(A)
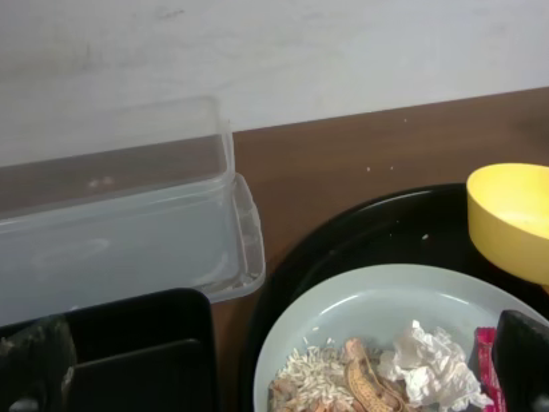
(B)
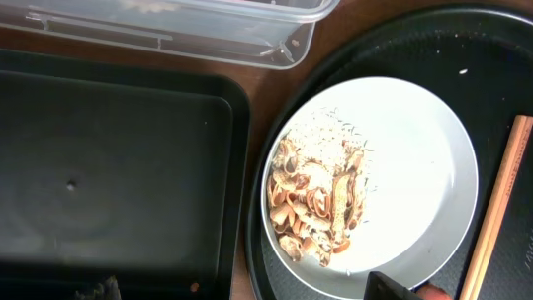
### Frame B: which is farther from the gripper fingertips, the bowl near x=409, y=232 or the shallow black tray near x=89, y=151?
bowl

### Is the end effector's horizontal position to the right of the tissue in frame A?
No.

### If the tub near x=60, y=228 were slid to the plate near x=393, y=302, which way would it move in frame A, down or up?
down

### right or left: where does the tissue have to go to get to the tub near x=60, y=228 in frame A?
left

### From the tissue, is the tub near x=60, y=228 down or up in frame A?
up

